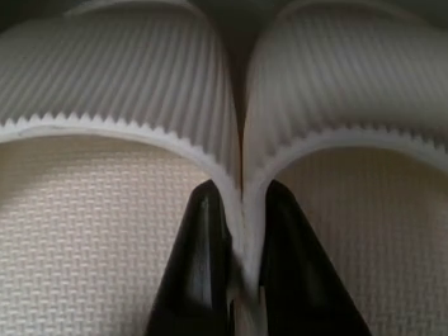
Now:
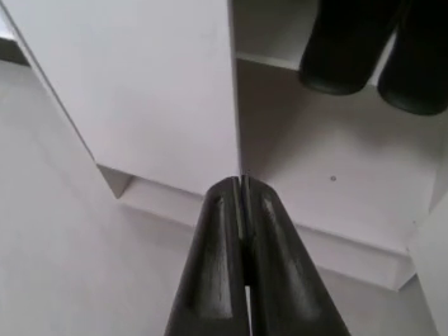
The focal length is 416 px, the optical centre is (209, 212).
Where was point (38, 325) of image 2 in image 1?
out of view
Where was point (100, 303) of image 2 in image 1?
out of view
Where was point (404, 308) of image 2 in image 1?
out of view
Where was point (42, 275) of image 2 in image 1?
out of view
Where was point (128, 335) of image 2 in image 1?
out of view
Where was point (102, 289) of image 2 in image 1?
out of view
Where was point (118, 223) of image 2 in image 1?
out of view
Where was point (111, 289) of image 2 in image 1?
out of view
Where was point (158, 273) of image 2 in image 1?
out of view
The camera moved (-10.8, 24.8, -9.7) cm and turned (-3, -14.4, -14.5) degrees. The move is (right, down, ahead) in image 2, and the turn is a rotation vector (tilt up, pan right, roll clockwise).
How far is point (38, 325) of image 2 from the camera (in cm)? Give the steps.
Same point in image 1: out of view, so can't triangulate
Depth ≈ 80.7 cm
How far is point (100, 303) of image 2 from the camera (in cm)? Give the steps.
Same point in image 1: out of view, so can't triangulate
Depth ≈ 80.7 cm
